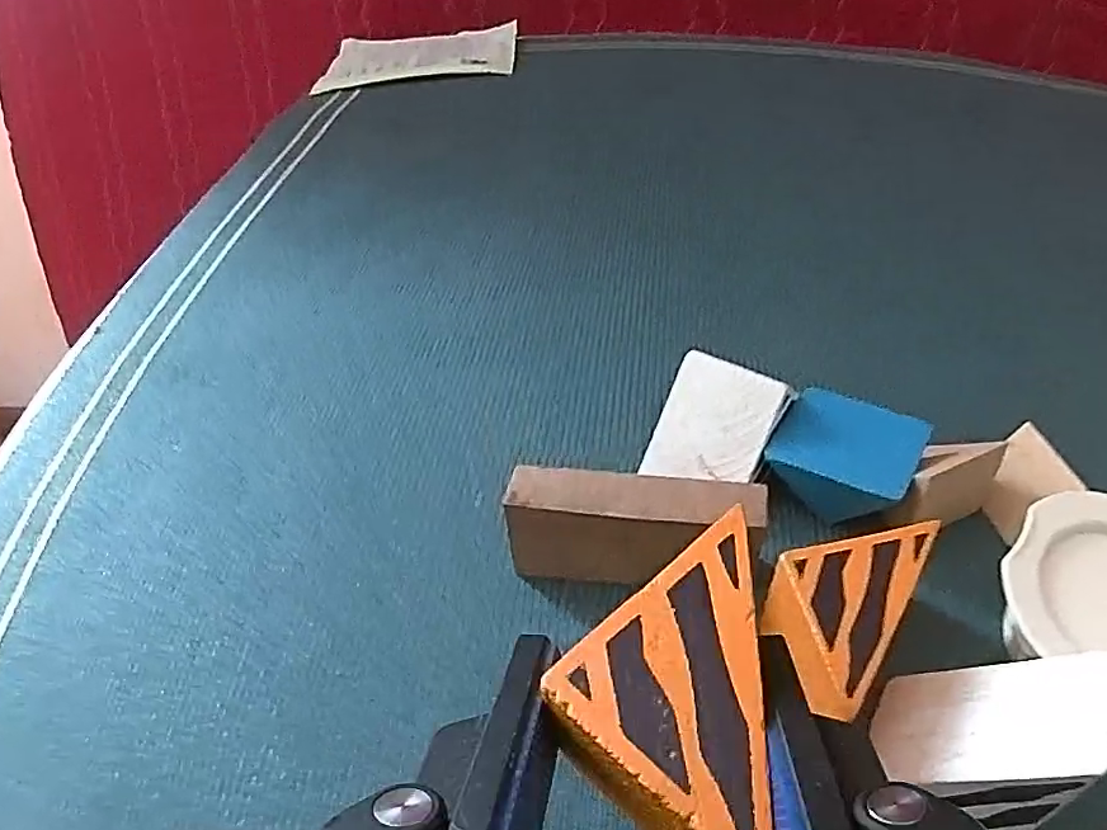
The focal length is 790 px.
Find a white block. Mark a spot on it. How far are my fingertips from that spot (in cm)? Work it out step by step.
Where the fingertips would meet: pixel (657, 656), depth ≈ 13.1 cm
White block: pixel (719, 414), depth ≈ 20.4 cm
Forward = object depth - fingertip depth = 20.4 - 13.1 = 7.3 cm
Right of the fingertips ≈ 1.6 cm
Down from the fingertips ≈ -4.5 cm
Total distance = sqrt(forward^2 + right^2 + down^2) = sqrt(7.3^2 + 1.6^2 + (-4.5)^2) = 8.7 cm
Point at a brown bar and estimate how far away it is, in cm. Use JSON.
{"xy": [615, 534], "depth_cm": 17.4}
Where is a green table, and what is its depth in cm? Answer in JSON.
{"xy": [272, 388], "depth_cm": 24.1}
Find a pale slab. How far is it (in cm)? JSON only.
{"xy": [1004, 718], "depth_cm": 13.8}
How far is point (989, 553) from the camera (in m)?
0.199
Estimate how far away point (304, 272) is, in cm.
29.6
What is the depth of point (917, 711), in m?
0.155
